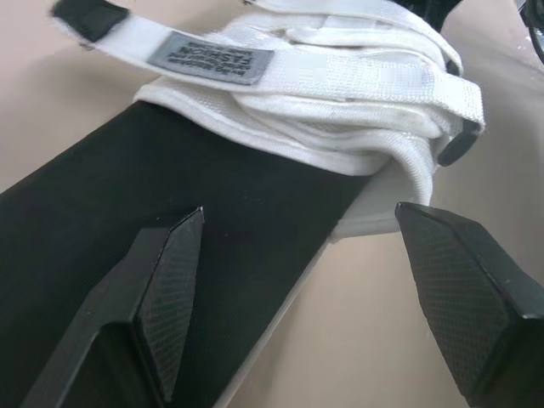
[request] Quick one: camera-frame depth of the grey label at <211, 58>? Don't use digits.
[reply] one hundred twenty millimetres
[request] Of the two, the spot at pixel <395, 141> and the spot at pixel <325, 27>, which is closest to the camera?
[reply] the spot at pixel <395, 141>
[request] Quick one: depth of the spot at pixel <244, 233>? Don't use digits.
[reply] one hundred four millimetres
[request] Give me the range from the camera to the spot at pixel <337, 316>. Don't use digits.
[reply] one hundred thirty-seven millimetres
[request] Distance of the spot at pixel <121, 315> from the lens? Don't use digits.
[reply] fifty-seven millimetres
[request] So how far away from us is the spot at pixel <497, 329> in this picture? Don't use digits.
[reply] fifty-nine millimetres
